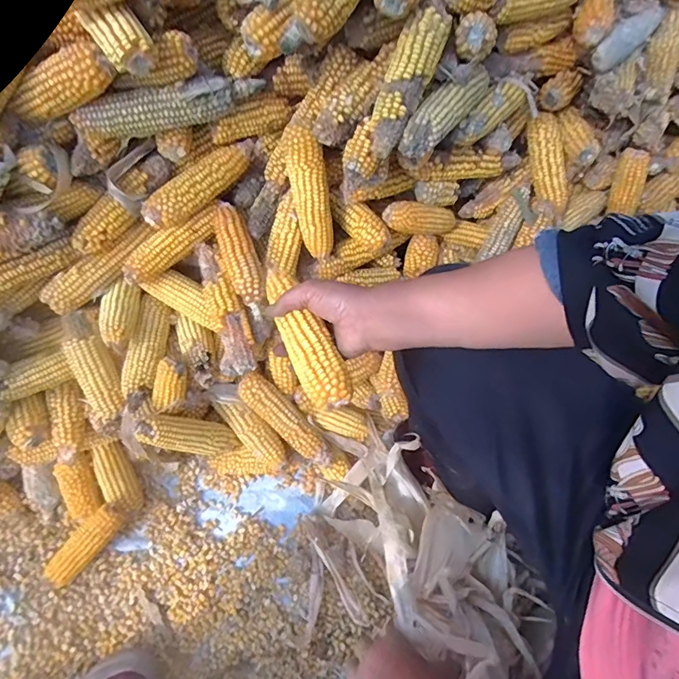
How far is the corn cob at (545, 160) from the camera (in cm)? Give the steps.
Endpoints: (539, 112), (556, 221)
Physical span ≈ 18.0 cm
Apparent span = √((556 - 539)² + (221 - 112)²) = 110 px
Focal length ≈ 440 px
Distance from the camera = focal length · physical span / apparent span = 440 · 18.0 / 110 = 72.0 cm
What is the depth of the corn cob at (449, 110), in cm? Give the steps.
Endpoints: (483, 66), (399, 160)
Physical span ≈ 15.5 cm
Apparent span = √((483 - 399)² + (160 - 66)²) = 126 px
Distance from the camera = focal length · physical span / apparent span = 440 · 15.5 / 126 = 54.1 cm
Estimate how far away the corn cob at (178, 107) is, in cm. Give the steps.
Endpoints: (68, 118), (264, 86)
Physical span ≈ 23.6 cm
Apparent span = √((264 - 68)² + (118 - 86)²) = 199 px
Distance from the camera = focal length · physical span / apparent span = 440 · 23.6 / 199 = 52.2 cm
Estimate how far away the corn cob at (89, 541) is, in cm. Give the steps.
Endpoints: (115, 510), (48, 581)
Physical span ≈ 14.1 cm
Apparent span = √((115 - 48)² + (581 - 510)²) = 98 px
Distance from the camera = focal length · physical span / apparent span = 440 · 14.1 / 98 = 63.3 cm
